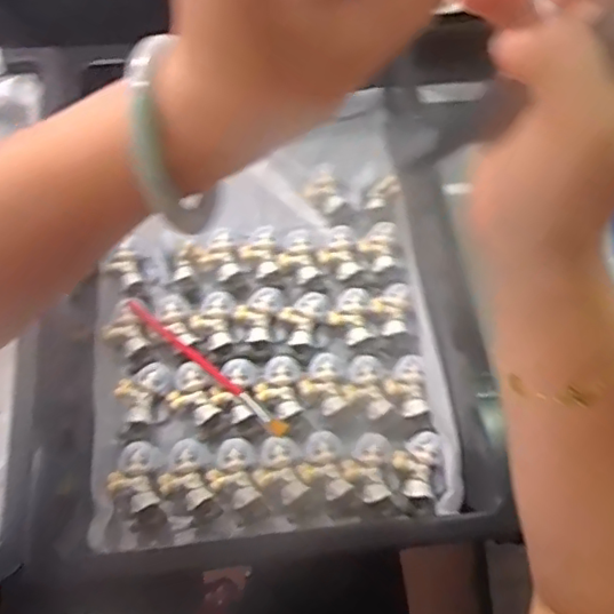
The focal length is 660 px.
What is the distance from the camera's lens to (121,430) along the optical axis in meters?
0.51

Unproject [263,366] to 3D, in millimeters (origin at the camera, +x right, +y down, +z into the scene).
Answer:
(-35, 48, 533)

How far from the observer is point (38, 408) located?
1.524 ft

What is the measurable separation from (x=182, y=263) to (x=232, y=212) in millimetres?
73

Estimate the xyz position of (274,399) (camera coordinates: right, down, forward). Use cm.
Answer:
(-2.5, 7.3, 51.8)

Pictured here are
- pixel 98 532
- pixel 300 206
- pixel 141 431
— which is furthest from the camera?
pixel 300 206

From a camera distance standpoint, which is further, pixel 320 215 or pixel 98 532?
pixel 320 215

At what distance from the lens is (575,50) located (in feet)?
0.62

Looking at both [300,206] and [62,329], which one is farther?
[300,206]

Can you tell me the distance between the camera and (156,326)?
541 millimetres

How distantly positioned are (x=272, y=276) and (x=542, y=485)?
1.085 feet

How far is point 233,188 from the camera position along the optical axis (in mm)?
613

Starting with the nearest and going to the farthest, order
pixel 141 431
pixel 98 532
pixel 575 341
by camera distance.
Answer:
1. pixel 575 341
2. pixel 98 532
3. pixel 141 431

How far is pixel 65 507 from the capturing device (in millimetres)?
460

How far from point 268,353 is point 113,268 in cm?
15.3

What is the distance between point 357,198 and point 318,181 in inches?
1.55

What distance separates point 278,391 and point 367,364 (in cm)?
7.4

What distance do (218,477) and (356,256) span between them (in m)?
0.23

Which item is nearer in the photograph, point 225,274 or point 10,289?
point 10,289

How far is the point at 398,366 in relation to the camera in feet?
1.75

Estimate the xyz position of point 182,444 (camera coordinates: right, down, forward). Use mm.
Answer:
(-93, 102, 490)

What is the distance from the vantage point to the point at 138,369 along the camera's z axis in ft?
1.72

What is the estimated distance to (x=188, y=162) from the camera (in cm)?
21.2
